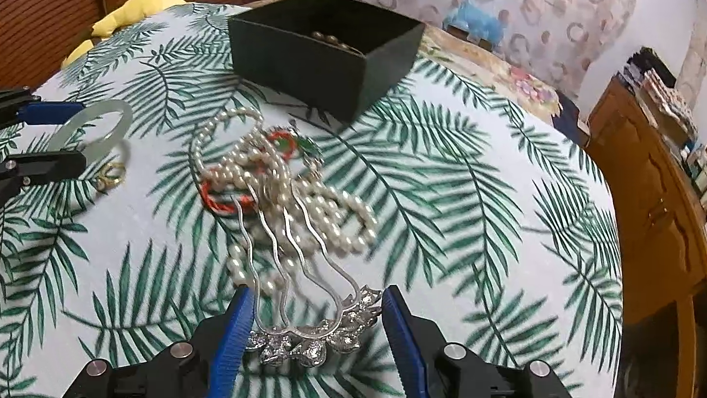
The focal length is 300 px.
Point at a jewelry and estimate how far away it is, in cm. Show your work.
Position in the image: (301, 214)
Endpoints: (228, 250), (370, 207)
Size in the image = √((370 - 228)² + (250 - 207)²) = 148 px
True size ≈ 8.1 cm
Distance from the camera = focal length · true size / size in the image = 300 · 8.1 / 148 = 16.4 cm
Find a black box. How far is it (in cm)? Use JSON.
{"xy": [277, 53], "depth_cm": 20.1}
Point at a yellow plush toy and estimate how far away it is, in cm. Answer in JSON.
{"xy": [150, 0], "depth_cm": 50.8}
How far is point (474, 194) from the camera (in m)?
0.187
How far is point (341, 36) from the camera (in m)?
0.278
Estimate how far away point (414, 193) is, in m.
0.183
